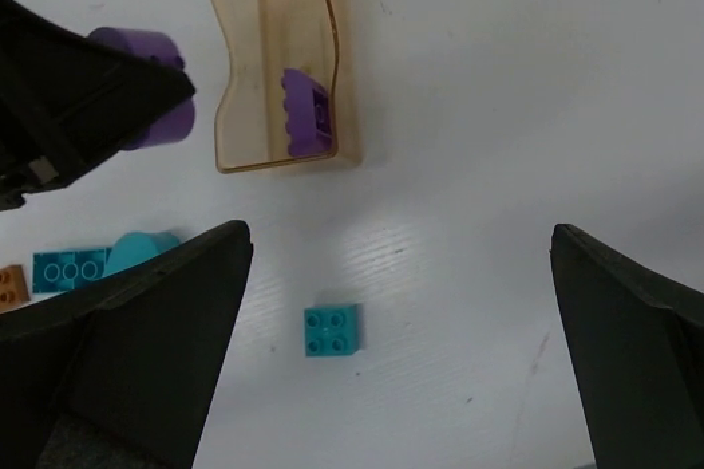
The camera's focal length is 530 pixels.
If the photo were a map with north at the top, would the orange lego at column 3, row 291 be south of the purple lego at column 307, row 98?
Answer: yes
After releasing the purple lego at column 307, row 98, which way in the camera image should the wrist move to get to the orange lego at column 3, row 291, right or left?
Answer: left
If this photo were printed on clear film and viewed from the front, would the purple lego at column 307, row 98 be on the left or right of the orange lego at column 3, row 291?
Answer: right
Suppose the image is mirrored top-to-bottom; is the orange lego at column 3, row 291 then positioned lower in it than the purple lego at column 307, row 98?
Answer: no
